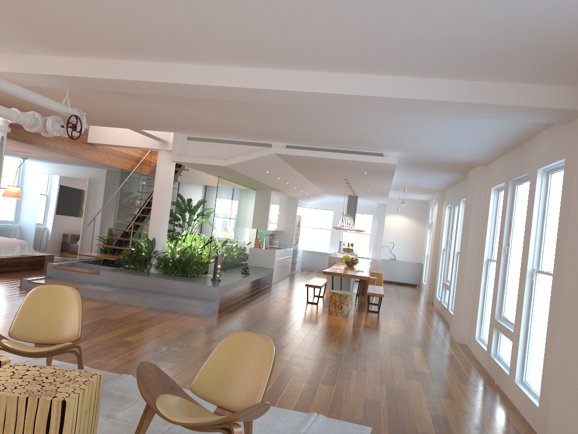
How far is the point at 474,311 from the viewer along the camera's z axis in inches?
286

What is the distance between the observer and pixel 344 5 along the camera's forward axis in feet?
9.47

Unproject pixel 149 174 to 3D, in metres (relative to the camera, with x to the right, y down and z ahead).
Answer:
(-3.28, -1.01, 11.81)

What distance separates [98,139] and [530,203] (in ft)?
24.0

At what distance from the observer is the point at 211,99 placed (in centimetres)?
521

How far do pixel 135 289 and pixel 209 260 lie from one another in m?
1.51

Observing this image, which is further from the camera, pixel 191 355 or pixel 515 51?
pixel 191 355

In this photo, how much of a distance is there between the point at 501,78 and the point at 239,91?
2156 millimetres

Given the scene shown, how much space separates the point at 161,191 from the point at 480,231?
17.7 ft

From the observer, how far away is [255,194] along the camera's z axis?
490 inches

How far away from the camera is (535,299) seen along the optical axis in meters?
4.87

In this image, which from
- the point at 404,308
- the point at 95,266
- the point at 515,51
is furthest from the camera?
the point at 404,308

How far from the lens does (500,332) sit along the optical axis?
5689mm

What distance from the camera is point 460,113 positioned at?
4.32m

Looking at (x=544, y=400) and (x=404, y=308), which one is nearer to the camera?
(x=544, y=400)

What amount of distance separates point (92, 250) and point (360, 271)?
22.6ft

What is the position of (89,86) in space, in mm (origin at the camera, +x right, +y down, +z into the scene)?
(-1961, -1279, 4920)

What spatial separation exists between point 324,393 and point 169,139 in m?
5.80

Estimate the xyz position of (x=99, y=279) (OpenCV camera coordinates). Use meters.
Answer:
(-3.18, 1.05, 8.42)

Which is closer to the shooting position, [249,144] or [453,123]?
[453,123]

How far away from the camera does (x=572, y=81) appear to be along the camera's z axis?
3717 millimetres

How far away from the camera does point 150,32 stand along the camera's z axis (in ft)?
12.1

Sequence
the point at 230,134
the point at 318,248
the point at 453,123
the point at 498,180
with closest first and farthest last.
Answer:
the point at 453,123 → the point at 498,180 → the point at 230,134 → the point at 318,248
